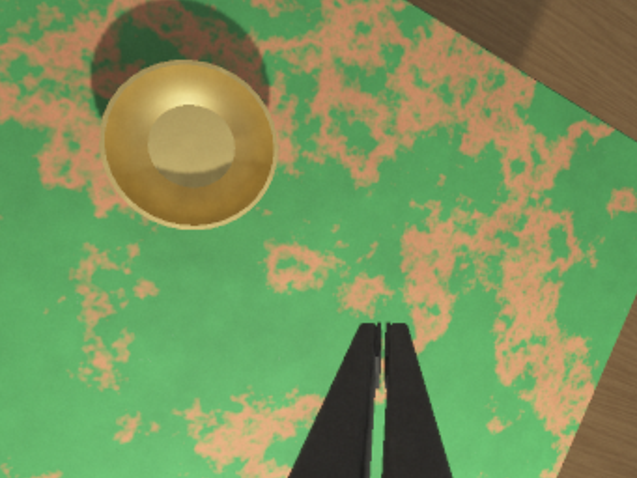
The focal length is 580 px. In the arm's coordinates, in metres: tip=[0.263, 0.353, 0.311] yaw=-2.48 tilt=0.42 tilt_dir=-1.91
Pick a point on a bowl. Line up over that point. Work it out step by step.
Bowl: pixel (187, 144)
Going straight down, the gripper lands at: (249, 205)
Error right in the picture ≈ -0.041 m
Error up in the picture ≈ 0.046 m
Picture right, in the arm's axes = (cos(yaw), sin(yaw)) = (cos(-2.48), sin(-2.48)) = (-0.789, -0.614)
Picture up, in the arm's axes = (-sin(yaw), cos(yaw)) = (0.614, -0.789)
Move = error right · picture right + error up · picture up = -0.041 · (-0.789, -0.614) + 0.046 · (0.614, -0.789) = (0.061, -0.011) m
Goal = tip + move = (0.263, 0.353) + (0.061, -0.011) = (0.324, 0.342) m
Length of the move = √(0.061² + (-0.011)²) = 0.062 m
Lined up before the move (within 0.02 m)? 0.062 ≥ 0.02, so no
